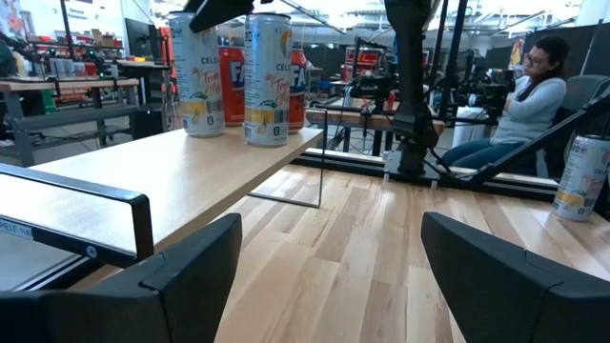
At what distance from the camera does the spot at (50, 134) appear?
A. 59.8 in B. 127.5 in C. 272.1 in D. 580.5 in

B.

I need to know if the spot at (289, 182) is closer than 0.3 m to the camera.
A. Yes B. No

B.

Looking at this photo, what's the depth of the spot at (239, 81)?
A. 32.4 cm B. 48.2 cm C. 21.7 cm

B.

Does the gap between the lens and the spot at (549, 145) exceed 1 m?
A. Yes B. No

B.

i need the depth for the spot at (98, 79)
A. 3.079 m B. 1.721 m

A.

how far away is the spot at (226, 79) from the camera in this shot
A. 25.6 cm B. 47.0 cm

B.

